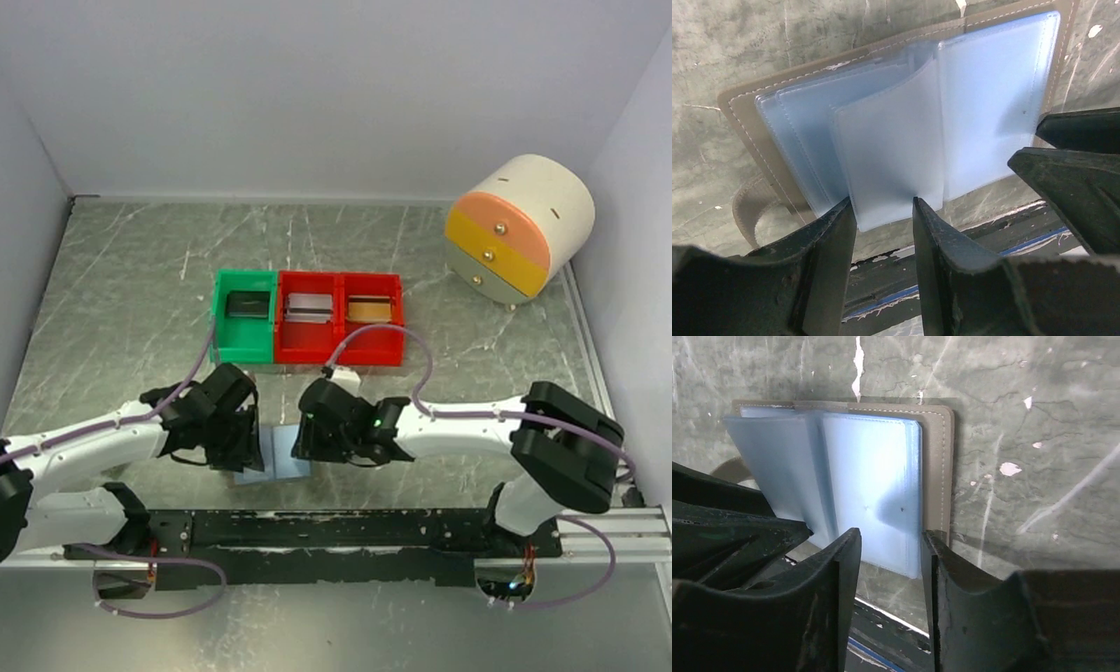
How far is the card holder at [938, 469] from where the picture was taken?
a. 0.135 meters
b. 0.251 meters
a
teleop check: sideways distance from claw to the card holder at [938, 469]?
a. 0.021 meters right
b. 0.021 meters left
a
